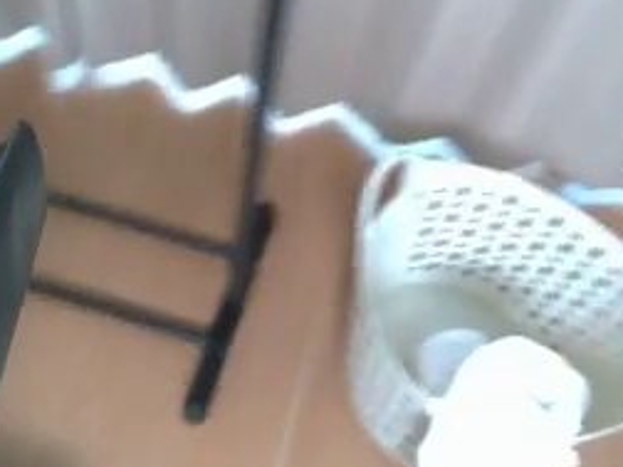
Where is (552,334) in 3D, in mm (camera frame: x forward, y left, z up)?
(1350, -401, -168)

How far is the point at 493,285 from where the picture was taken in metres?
1.413

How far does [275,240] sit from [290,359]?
0.765ft

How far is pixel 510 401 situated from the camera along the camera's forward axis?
1.000m

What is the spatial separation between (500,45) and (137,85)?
72.5 centimetres

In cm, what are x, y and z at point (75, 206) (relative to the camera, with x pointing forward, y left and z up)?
(142.6, 42.9, 4.9)

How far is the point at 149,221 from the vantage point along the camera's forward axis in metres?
1.440

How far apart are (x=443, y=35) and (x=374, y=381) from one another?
0.606 metres

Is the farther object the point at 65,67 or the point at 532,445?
the point at 65,67

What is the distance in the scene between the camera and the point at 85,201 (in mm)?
1437

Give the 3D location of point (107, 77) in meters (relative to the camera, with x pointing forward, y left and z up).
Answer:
(1.583, 0.414, 0.316)

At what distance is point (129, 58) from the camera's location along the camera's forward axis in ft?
5.058

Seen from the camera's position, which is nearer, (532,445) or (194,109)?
(532,445)

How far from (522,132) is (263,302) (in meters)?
0.598

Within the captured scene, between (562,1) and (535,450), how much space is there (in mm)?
692

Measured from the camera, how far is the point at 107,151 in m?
1.510

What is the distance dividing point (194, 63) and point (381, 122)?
1.277 feet

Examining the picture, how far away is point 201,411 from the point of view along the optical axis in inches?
49.31

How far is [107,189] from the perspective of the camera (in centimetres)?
146.6

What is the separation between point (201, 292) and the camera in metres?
1.390
